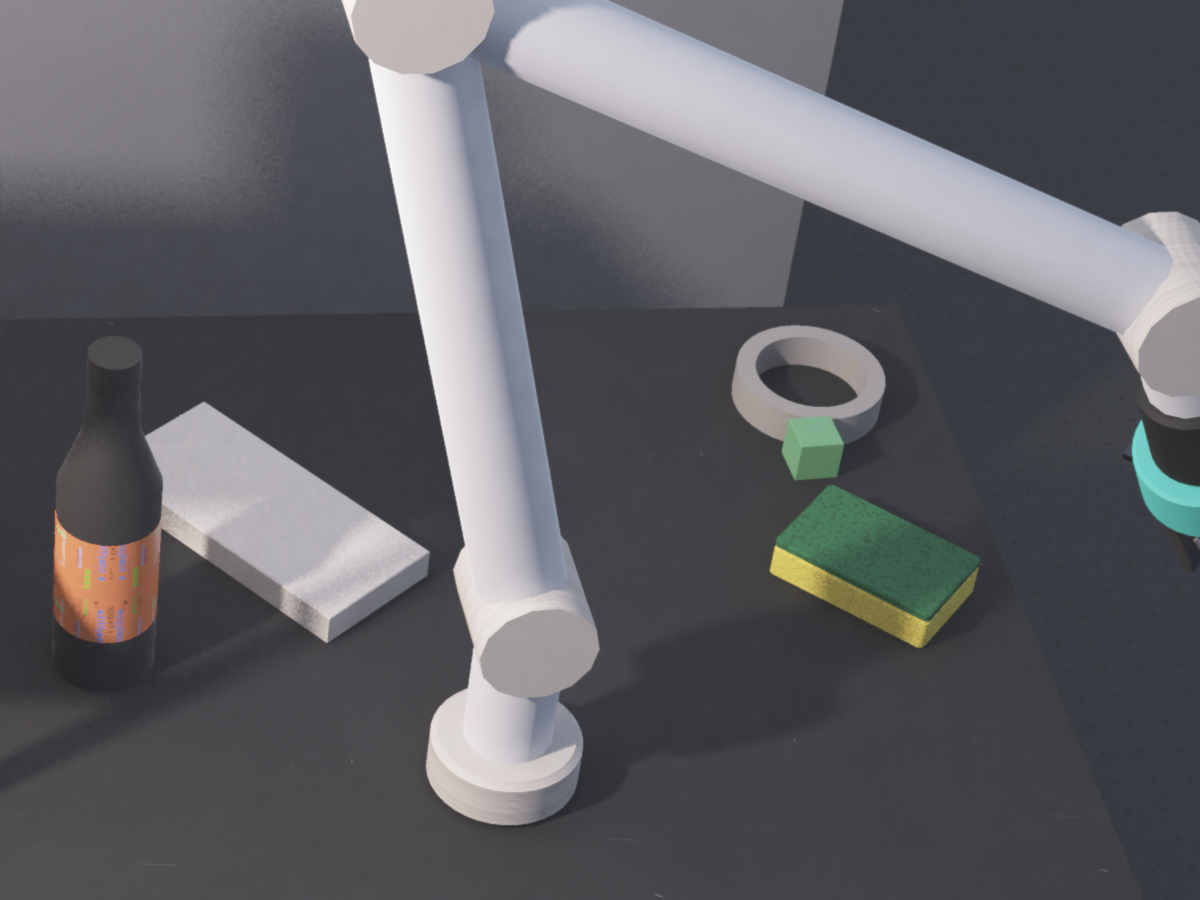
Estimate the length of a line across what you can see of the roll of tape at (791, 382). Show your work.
Physical size ≈ 10.3 cm
Endpoints: (733, 380), (884, 387)
Size in pixels = sqrt((884 - 733)^2 + (387 - 380)^2) = 151 px
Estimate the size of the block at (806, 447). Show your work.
Physical size ≈ 4.2 cm
Endpoints: (782, 450), (843, 445)
Size in pixels = sqrt((843 - 782)^2 + (450 - 445)^2) = 61 px
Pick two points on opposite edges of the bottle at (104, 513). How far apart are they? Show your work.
Physical size ≈ 5.9 cm
Endpoints: (56, 512), (161, 516)
Size in pixels = sqrt((161 - 56)^2 + (516 - 512)^2) = 105 px
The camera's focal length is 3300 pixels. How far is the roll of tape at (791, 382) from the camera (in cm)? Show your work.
Distance = focal length * physical size / size in pixels = 3300 * 10.3 / 151 = 225.1 cm
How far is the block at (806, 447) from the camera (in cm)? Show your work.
Distance = focal length * physical size / size in pixels = 3300 * 4.2 / 61 = 227.2 cm
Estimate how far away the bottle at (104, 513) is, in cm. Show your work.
Distance = focal length * physical size / size in pixels = 3300 * 5.9 / 105 = 185.4 cm
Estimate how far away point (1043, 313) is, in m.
3.392
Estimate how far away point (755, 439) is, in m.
2.201
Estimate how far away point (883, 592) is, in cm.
205.2
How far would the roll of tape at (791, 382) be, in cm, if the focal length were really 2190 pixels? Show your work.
Distance = focal length * physical size / size in pixels = 2190 * 10.3 / 151 = 149.4 cm
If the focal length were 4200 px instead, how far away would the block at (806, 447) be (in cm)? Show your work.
Distance = focal length * physical size / size in pixels = 4200 * 4.2 / 61 = 289.2 cm
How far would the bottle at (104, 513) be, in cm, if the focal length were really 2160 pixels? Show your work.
Distance = focal length * physical size / size in pixels = 2160 * 5.9 / 105 = 121.4 cm
